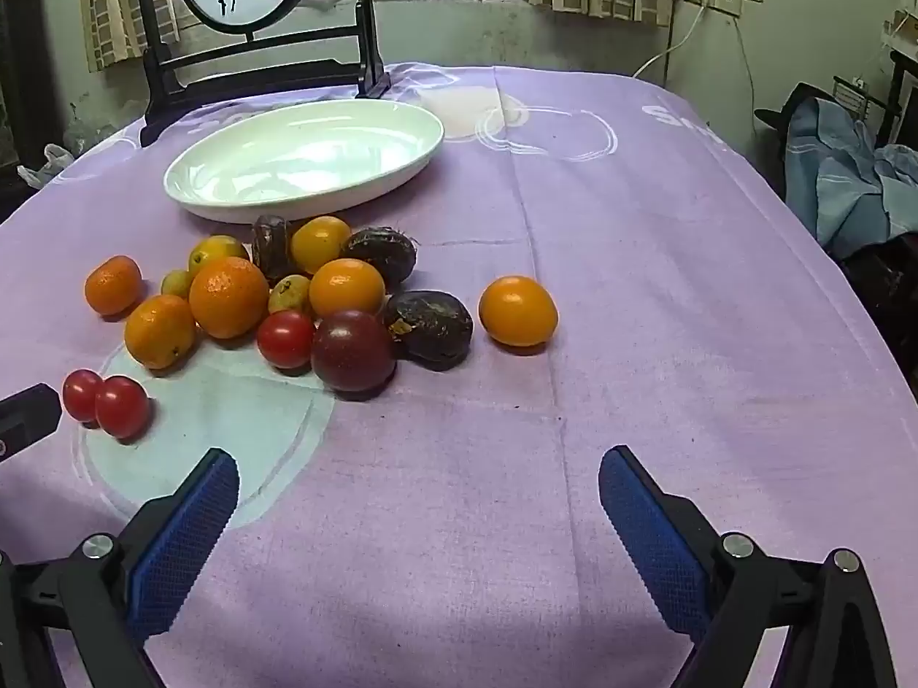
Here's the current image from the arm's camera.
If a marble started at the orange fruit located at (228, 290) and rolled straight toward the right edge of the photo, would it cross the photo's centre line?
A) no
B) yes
B) yes

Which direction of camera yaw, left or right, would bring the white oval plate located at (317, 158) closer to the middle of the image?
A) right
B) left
B) left

